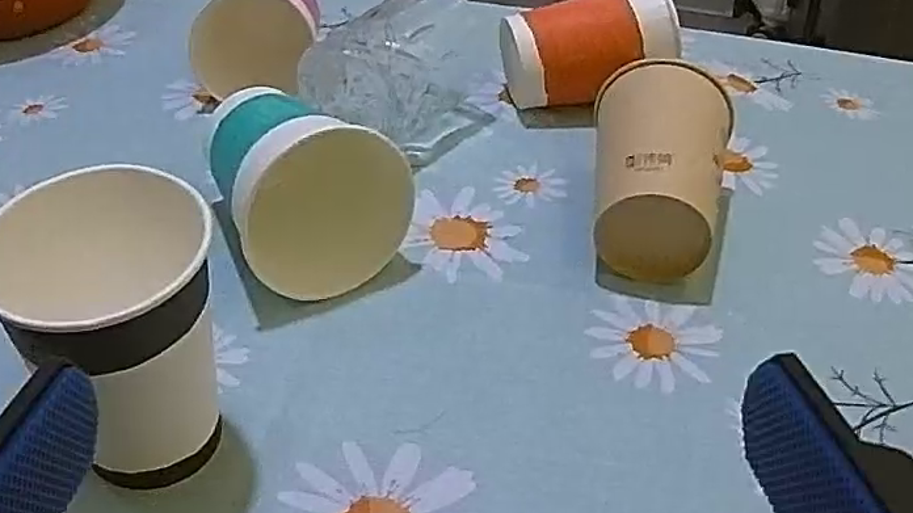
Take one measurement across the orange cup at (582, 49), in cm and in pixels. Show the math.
Physical size ≈ 10.2 cm
Opposite edges: (505, 71), (678, 23)
Size in the image = √((678 - 505)² + (71 - 23)²) = 180 px
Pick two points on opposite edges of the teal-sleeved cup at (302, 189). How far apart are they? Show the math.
Physical size ≈ 7.1 cm
Opposite edges: (264, 282), (333, 119)
Size in the image = √((333 - 264)² + (282 - 119)²) = 177 px
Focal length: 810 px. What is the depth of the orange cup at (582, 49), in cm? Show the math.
Depth = focal length · physical size / size in the image = 810 · 10.2 / 180 = 45.9 cm
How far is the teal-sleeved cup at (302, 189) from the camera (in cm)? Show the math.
Depth = focal length · physical size / size in the image = 810 · 7.1 / 177 = 32.5 cm
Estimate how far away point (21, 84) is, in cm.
50.1
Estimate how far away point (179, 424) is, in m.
0.238
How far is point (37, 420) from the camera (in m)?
0.090
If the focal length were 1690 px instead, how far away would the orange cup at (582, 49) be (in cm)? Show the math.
Depth = focal length · physical size / size in the image = 1690 · 10.2 / 180 = 95.8 cm
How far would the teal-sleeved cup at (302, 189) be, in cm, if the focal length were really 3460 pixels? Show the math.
Depth = focal length · physical size / size in the image = 3460 · 7.1 / 177 = 138.8 cm
